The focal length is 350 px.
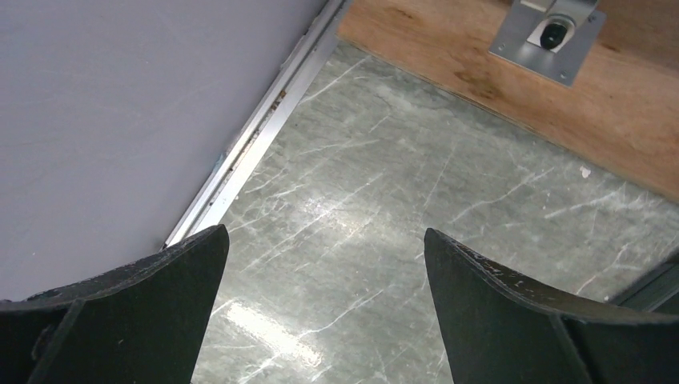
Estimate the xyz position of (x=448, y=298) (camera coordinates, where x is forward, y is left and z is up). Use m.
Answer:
(0.115, -0.037, -0.035)

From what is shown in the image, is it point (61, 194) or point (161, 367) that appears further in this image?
point (61, 194)

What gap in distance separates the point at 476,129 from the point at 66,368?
0.411 m

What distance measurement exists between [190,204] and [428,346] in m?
0.335

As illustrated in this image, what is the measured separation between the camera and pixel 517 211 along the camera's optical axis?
382 mm

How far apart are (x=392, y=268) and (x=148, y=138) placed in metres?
0.282

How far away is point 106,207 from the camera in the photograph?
32.8 cm

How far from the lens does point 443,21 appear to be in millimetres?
407

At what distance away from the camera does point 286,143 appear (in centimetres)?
41.5

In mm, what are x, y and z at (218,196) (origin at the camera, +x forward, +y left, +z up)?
(429, 149, -3)

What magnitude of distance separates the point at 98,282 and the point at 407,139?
1.176 feet

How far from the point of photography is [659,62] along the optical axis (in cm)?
38.2

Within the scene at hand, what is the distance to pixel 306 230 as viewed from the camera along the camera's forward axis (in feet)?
1.303

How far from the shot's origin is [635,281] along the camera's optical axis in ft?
1.183

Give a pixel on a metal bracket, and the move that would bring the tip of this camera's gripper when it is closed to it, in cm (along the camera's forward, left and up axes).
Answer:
[551,28], offset (20.4, -22.6, 18.9)

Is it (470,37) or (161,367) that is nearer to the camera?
(161,367)

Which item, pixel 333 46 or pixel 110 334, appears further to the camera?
pixel 333 46

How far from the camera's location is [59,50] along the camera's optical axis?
0.710ft
